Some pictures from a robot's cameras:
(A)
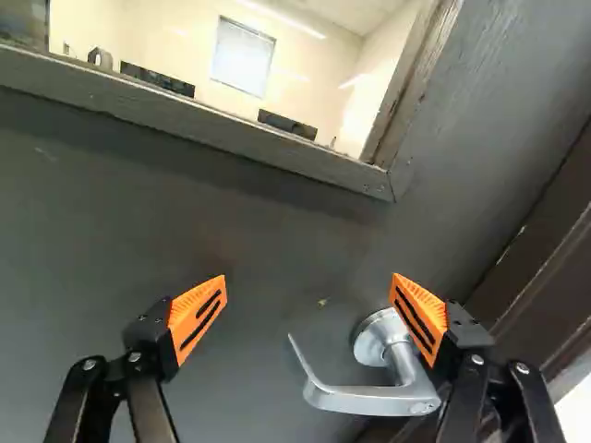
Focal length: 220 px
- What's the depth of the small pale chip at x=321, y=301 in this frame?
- 21.1 cm
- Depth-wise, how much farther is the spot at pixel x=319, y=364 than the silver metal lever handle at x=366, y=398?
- 7.8 cm
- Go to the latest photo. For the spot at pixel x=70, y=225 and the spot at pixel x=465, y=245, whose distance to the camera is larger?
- the spot at pixel x=465, y=245
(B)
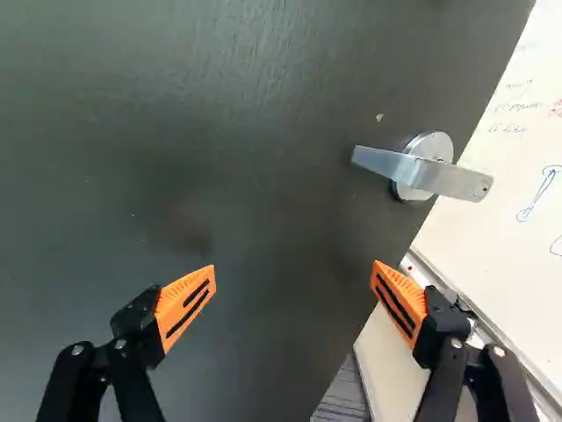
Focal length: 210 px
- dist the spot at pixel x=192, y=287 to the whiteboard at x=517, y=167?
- 72.9 cm
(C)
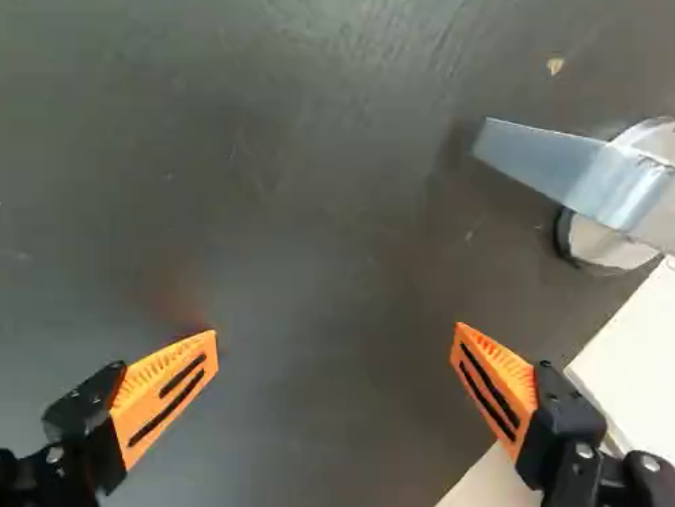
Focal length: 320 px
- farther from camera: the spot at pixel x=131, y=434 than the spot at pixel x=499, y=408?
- no
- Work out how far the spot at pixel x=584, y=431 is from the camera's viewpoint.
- 10.8 cm
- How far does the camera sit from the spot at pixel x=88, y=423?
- 10.0 cm
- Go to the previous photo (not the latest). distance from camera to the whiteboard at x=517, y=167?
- 48.9 cm
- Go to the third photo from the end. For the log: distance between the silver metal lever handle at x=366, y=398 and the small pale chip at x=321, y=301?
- 8.1 cm
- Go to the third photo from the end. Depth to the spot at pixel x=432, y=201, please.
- 18.1 cm
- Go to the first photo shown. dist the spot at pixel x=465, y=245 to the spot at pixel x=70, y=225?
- 32.1 cm
